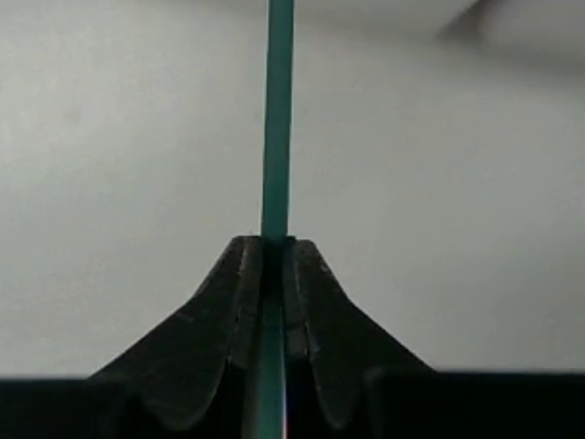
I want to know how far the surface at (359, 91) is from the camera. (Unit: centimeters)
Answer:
~26.4 cm
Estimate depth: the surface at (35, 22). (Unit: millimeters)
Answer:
~266 mm
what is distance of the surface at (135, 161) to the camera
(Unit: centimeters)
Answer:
~26.9 cm
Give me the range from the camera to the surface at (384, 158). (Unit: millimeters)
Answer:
~266 mm
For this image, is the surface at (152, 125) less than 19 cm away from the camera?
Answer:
no
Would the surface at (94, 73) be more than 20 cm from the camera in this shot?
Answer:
yes
